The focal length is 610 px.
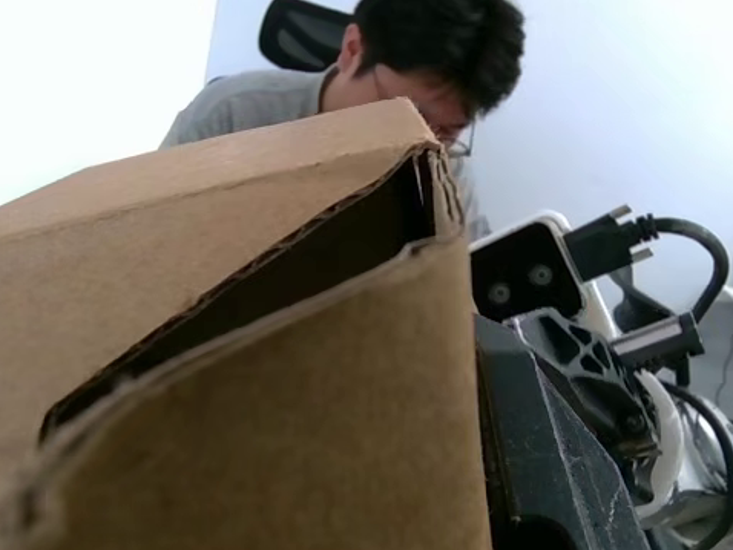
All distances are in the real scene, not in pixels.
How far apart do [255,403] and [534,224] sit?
16.8 cm

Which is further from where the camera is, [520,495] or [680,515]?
[680,515]

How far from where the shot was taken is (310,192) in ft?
0.214

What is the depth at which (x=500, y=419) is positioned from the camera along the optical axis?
0.067 meters

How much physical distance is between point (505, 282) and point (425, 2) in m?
0.669

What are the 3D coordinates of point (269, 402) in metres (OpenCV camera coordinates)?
(-0.009, 0.012, 0.055)

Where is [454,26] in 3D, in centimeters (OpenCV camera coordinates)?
(11.3, -31.8, 77.1)

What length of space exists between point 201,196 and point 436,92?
77.7 cm

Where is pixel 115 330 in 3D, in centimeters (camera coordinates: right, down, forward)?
(-2.6, 0.6, 6.3)

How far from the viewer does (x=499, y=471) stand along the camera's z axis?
6.2 centimetres

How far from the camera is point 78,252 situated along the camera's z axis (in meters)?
0.072

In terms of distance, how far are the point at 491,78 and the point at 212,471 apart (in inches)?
31.91

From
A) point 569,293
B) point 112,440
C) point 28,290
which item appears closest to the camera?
point 112,440

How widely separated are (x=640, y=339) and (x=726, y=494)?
0.094 m

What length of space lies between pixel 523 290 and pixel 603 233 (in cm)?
4.0

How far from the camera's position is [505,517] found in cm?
6.0

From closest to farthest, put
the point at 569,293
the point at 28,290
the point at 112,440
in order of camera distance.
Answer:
the point at 112,440, the point at 28,290, the point at 569,293

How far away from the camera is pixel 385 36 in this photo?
79.8cm

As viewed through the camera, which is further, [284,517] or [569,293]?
[569,293]

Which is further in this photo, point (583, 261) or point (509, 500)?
point (583, 261)

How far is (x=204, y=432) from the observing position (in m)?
0.053

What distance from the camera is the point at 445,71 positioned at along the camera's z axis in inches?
31.05

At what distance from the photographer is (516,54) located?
2.612 feet
